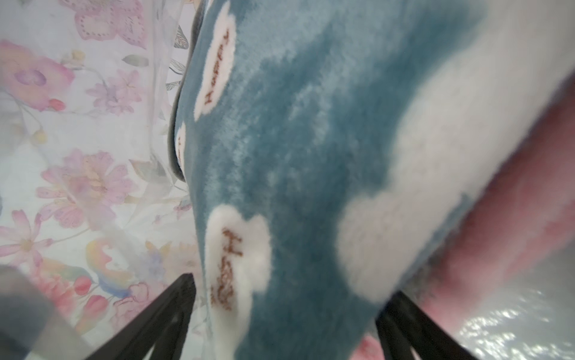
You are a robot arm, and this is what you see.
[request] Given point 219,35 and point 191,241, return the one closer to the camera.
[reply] Point 219,35.
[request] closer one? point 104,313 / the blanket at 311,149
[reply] The blanket at 311,149.
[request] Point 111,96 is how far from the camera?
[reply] 405 millimeters.
